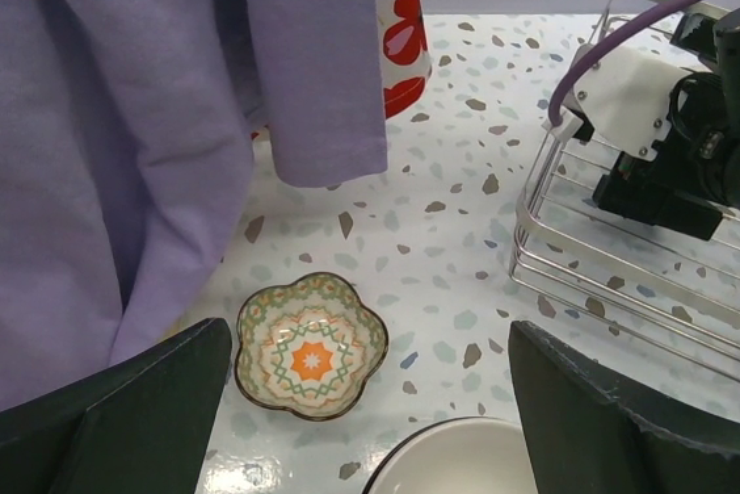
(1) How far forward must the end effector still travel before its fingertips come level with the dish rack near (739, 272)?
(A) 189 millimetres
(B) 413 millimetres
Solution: (A) 189 millimetres
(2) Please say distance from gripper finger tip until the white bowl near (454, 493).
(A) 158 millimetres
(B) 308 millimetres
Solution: (A) 158 millimetres
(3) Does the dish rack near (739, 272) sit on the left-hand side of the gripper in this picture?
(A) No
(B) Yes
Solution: (A) No
